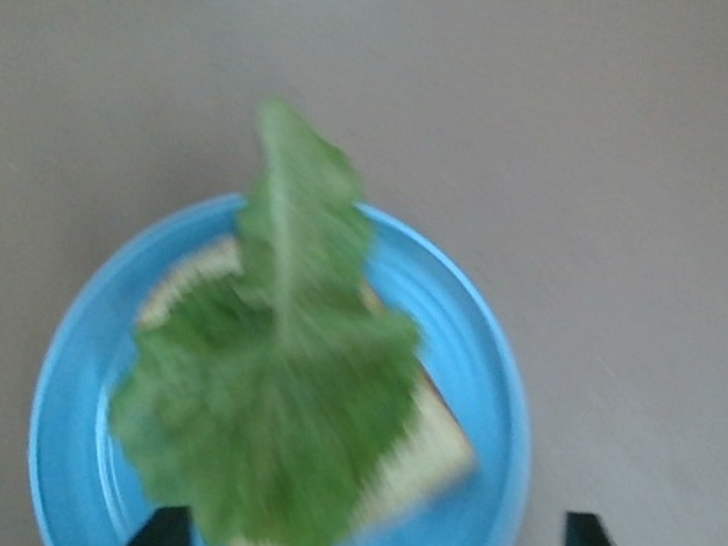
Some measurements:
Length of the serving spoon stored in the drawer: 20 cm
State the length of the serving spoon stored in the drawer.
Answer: The serving spoon is 20 cm long.
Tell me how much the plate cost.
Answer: The photo doesn't show what the plate cost, so I can't tell.
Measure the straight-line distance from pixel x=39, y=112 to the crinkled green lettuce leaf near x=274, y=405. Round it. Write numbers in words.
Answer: Nineteen centimetres
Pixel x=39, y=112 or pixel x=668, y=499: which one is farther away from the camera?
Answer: Pixel x=39, y=112
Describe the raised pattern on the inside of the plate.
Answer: The plate has concentric circular ridges.
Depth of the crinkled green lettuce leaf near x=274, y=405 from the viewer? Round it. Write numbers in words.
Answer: Twenty-seven centimetres
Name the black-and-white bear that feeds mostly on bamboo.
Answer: The giant panda
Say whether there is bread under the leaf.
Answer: Yes, there is bread partly covered by the leaf.
